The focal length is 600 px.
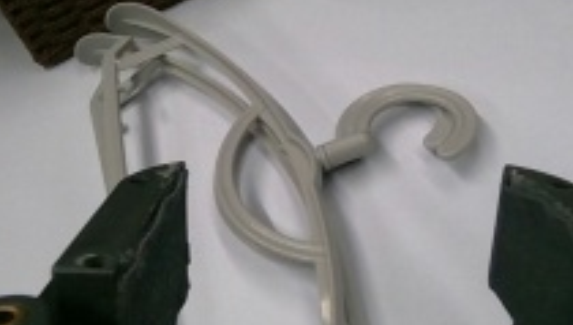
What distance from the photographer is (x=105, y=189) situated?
354mm

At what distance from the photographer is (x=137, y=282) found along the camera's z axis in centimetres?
7.6

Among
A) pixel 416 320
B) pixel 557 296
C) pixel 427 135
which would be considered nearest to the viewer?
pixel 557 296

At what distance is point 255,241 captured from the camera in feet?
0.940

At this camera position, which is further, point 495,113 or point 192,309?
point 495,113

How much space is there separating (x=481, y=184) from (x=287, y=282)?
0.103 metres

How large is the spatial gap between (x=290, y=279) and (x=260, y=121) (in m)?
0.103

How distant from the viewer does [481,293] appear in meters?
0.246

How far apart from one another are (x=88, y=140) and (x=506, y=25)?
27.4cm

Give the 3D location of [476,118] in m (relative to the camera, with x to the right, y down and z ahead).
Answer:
(0.095, -0.022, 0.297)

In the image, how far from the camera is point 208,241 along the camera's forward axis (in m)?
0.305

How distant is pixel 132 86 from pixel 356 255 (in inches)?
8.28

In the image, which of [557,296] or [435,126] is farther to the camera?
[435,126]

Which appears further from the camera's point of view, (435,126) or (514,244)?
(435,126)

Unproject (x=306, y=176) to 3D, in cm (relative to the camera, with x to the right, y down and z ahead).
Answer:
(1.0, 0.7, 29.6)

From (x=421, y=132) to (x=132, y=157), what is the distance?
176 mm

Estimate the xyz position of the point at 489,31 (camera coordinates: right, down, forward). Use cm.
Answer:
(12.3, -7.9, 35.9)

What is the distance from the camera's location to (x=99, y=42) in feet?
1.494

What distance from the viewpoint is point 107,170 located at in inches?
14.05

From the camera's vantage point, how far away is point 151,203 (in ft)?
0.291

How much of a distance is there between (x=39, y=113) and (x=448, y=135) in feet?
0.960

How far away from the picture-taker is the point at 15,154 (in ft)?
1.326

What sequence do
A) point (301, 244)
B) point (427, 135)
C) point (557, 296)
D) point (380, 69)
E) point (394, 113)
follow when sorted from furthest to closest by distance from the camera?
point (380, 69)
point (394, 113)
point (427, 135)
point (301, 244)
point (557, 296)
